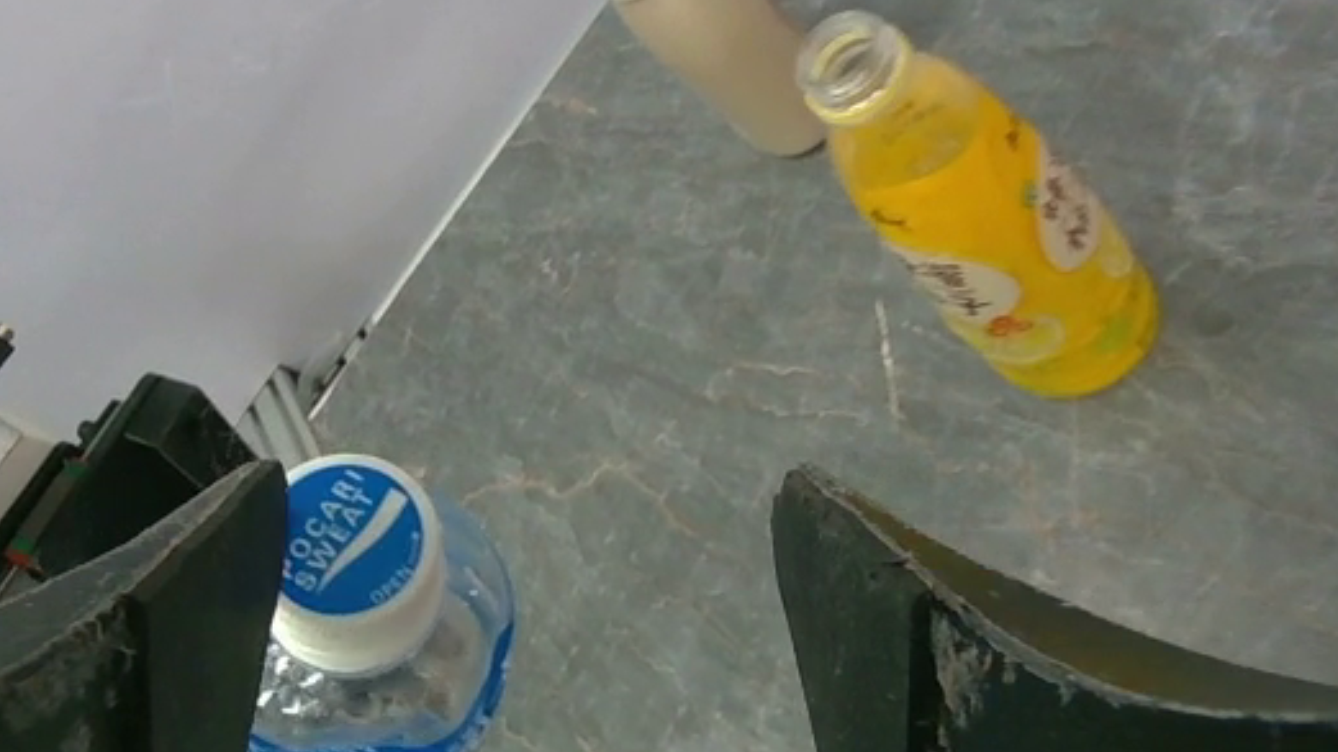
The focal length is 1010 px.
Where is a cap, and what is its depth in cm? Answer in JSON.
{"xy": [360, 596], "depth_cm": 15.1}
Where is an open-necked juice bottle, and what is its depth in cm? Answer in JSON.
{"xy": [1028, 273], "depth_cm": 33.3}
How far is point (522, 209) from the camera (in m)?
0.713
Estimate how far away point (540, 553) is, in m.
0.588
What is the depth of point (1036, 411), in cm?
42.5
